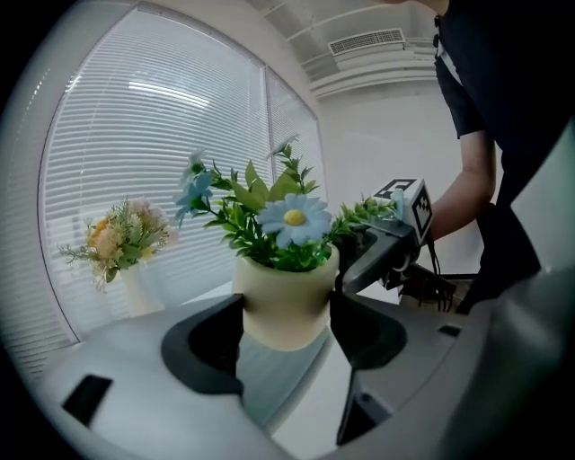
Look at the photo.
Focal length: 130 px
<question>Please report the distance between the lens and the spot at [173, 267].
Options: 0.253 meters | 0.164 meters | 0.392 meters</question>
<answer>0.392 meters</answer>
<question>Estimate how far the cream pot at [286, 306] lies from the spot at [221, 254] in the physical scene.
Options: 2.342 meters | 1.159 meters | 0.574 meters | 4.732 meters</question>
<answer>0.574 meters</answer>
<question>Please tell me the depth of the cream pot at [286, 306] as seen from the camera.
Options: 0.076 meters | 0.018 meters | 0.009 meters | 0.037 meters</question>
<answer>0.076 meters</answer>
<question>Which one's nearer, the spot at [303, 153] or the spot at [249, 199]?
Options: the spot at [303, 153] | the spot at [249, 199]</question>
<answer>the spot at [249, 199]</answer>
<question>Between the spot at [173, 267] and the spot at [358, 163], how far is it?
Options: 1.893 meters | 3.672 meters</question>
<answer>1.893 meters</answer>
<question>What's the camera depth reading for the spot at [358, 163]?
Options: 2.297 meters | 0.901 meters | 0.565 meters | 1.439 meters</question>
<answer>1.439 meters</answer>
